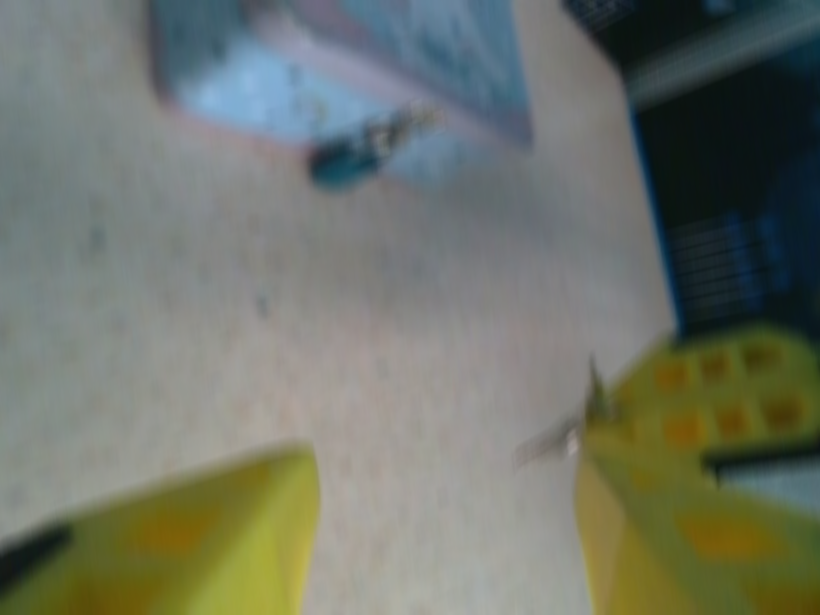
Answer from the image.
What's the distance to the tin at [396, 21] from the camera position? Approx. 0.21 m
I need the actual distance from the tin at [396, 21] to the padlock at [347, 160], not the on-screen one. Approx. 0.06 m
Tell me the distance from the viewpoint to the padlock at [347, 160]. Approx. 0.25 m
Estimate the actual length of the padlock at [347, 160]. Approx. 0.07 m
